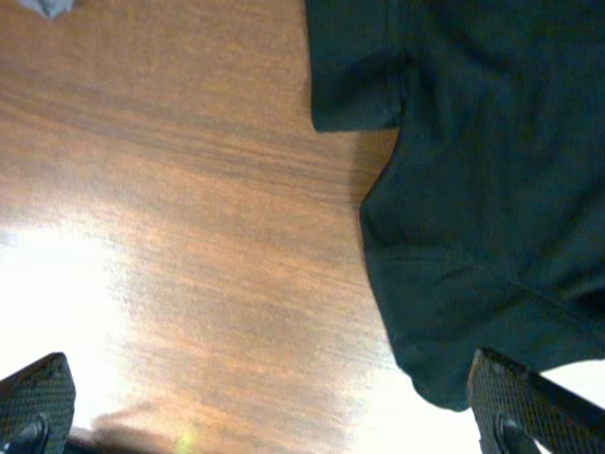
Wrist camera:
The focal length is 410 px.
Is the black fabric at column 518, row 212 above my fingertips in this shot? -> Yes.
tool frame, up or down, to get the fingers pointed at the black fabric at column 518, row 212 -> Go down.
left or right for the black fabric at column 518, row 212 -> Right for the black fabric.
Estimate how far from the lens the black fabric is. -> Maybe 31.3 centimeters.
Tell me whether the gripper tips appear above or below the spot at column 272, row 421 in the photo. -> In the photo, the gripper tips are above the spot at column 272, row 421.
